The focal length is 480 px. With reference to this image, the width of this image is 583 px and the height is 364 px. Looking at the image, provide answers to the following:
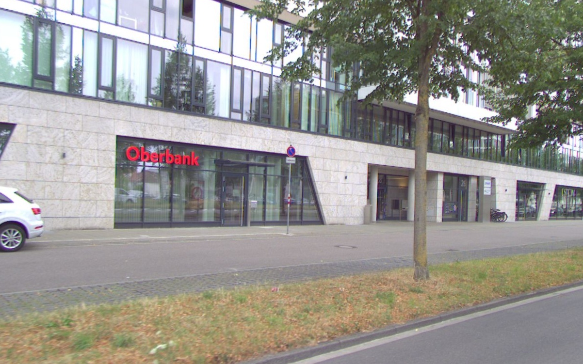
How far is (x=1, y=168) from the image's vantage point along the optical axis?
15.5 metres

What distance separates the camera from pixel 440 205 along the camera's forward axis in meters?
34.0

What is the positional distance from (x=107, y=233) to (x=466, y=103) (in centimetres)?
2385

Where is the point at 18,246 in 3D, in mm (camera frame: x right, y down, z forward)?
(-6764, 1545, 11535)

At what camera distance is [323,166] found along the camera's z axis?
25730mm

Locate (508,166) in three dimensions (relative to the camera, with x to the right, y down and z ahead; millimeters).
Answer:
(17579, -1165, 40228)

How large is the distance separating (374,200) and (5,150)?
20.6 m

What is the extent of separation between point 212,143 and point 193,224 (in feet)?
11.5

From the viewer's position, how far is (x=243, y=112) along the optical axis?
2246 centimetres

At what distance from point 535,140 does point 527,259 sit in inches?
224

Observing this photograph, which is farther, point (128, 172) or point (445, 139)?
point (445, 139)

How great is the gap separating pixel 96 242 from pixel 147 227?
17.4 feet

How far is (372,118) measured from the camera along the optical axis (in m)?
28.8

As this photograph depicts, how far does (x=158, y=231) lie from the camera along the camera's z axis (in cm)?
1750

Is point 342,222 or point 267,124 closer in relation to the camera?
point 267,124

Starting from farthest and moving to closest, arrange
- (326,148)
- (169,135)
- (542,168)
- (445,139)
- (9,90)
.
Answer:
(542,168) → (445,139) → (326,148) → (169,135) → (9,90)

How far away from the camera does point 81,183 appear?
17216mm

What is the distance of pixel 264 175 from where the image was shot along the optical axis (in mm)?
23708

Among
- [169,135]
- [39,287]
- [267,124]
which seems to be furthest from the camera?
[267,124]

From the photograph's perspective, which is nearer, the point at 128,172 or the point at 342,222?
the point at 128,172

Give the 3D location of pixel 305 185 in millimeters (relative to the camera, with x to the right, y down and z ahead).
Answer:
(742, 177, 25735)

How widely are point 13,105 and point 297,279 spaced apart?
41.2 feet

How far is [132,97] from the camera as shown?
750 inches
